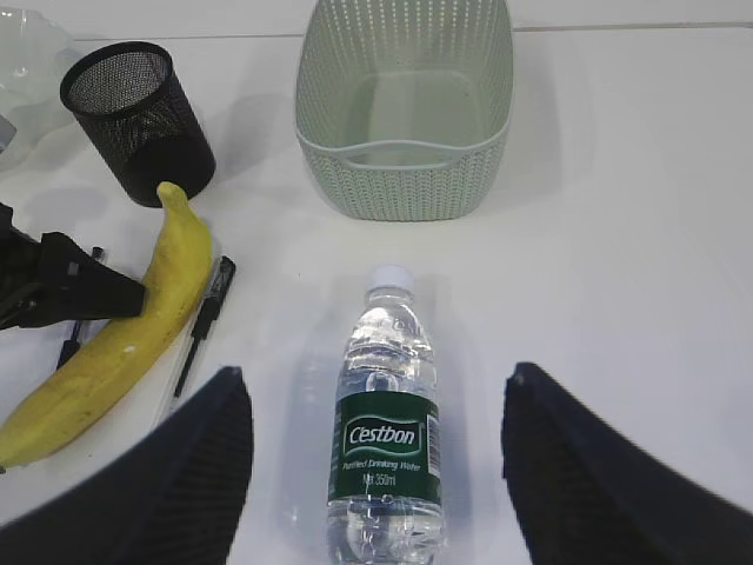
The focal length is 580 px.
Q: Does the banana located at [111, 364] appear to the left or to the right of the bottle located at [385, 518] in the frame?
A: left
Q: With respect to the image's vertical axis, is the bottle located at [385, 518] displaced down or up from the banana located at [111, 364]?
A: down
